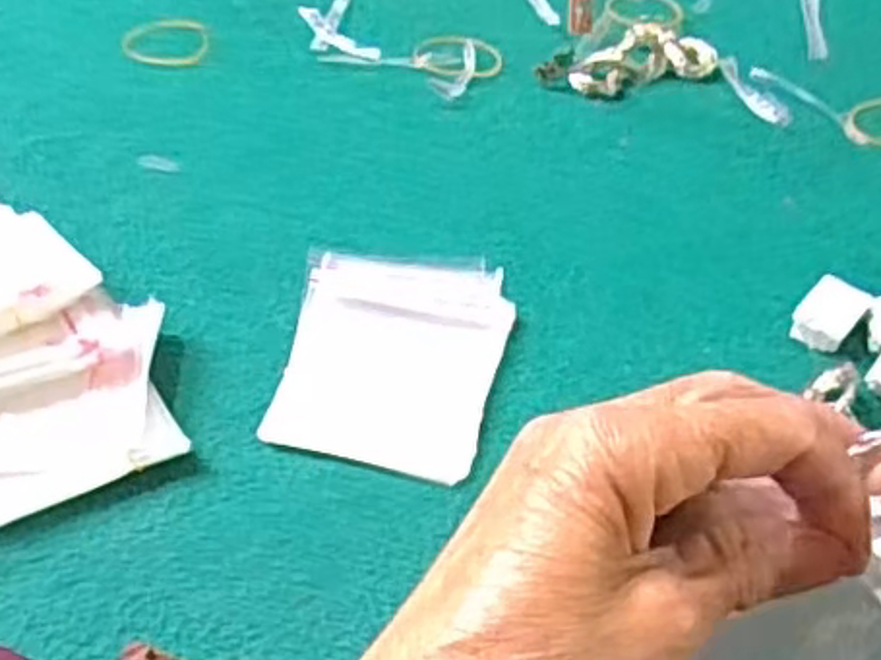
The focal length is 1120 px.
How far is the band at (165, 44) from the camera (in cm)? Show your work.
Opposite edges: (120, 43), (211, 43)
True size ≈ 4.6 cm
Size in pixels = 211 - 120 = 91 px
Distance = focal length · true size / size in pixels = 1120 · 4.6 / 91 = 56.6 cm
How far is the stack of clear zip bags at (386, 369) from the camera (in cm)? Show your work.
Opposite edges: (294, 334), (495, 381)
True size ≈ 7.7 cm
Size in pixels = √((495 - 294)² + (381 - 334)²) = 206 px
Distance = focal length · true size / size in pixels = 1120 · 7.7 / 206 = 41.9 cm
